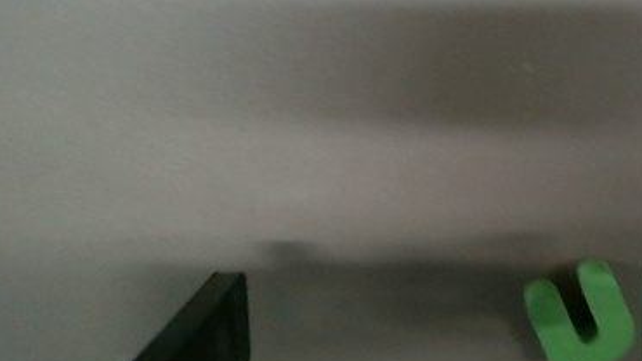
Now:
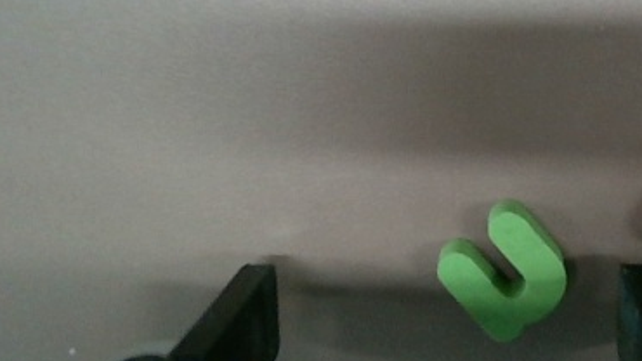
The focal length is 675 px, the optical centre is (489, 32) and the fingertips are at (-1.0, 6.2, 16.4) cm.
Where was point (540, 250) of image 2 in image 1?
[619, 309]
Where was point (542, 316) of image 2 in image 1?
out of view
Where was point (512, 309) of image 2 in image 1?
[582, 352]
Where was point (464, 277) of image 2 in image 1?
[548, 315]
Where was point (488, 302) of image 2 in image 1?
[563, 342]
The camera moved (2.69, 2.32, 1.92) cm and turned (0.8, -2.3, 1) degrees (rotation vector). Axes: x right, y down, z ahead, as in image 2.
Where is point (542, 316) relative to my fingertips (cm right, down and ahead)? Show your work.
Match in image 1: out of view, so can't triangulate
Estimated depth ≈ 14.6 cm
Right of the camera = (x - centre x) * depth / focal length = (542 - 489) * 14.6 / 675 = 1.1 cm
Down from the camera = (y - centre y) * depth / focal length = (316 - 32) * 14.6 / 675 = 6.1 cm
From the fingertips = (right, down, depth) - fingertips = (1.1, 6.1, 14.6) - (-1.0, 6.2, 16.4) = (2.1, -0.1, -1.8) cm
Would the fingertips close on that exact spot? maybe
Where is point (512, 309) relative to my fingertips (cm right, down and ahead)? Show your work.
Match in image 1: (582, 352)
Lens distortion: small
With the camera's turn undone = (582, 352) rotated by (-0.8, 2.3, -1) degrees = (616, 364)
Disparity in x = 616 - 512 = 104 px
Pixels from centre = 616 - 489 = 127 px
Depth = (focal length * move right - pixels from centre * move ahead) / disparity = (675 * 2.69 - 127 * 1.92) / 104 = (1815.75 - 243.84) / 104 = 1571.91 / 104 = 15.1 cm
Right of the camera = (x - centre x) * depth / focal length = (512 - 489) * 15.1 / 675 = 0.5 cm
Down from the camera = (y - centre y) * depth / focal length = (309 - 32) * 15.1 / 675 = 6.2 cm
From the fingertips = (right, down, depth) - fingertips = (0.5, 6.2, 15.1) - (-1.0, 6.2, 16.4) = (1.5, 0.0, -1.3) cm
Would the fingertips close on that exact spot? yes
